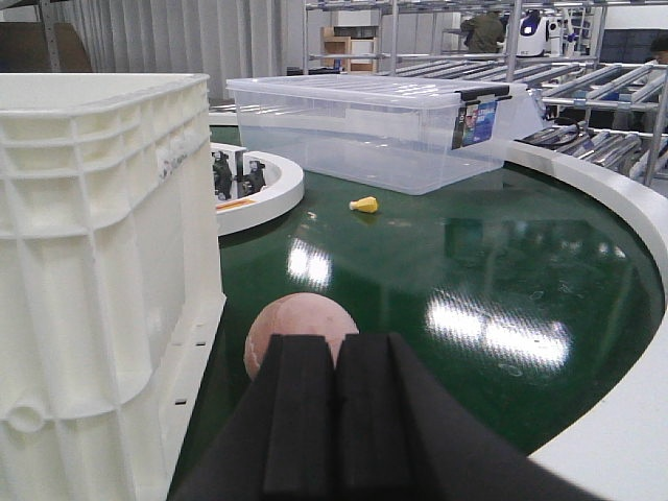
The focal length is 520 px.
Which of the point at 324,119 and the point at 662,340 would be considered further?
the point at 324,119

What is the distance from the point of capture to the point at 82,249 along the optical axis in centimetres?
21.7

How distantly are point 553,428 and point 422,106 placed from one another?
0.615 meters

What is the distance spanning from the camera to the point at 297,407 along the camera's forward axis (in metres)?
0.088

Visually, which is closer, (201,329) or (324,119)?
(201,329)

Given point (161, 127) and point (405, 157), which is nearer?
point (161, 127)

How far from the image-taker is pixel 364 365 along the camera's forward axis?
103 millimetres

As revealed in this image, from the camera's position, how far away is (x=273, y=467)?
75 mm

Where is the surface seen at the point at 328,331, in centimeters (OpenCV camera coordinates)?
(-0.4, 6.6, 34.7)

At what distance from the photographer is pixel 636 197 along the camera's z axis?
2.496ft

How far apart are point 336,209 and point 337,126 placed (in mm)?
255

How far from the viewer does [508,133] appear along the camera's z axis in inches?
43.03

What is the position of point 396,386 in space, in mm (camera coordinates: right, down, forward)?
(12, 29, 97)

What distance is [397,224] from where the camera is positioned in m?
0.770

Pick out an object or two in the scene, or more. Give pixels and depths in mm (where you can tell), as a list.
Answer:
- clear plastic bin [380, 130]
- pinkish bun [297, 324]: 349 mm
- box [100, 272]: 226 mm

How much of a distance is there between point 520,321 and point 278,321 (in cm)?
25.8

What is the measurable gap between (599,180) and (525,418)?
2.036ft

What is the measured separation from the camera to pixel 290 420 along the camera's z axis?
0.281 ft
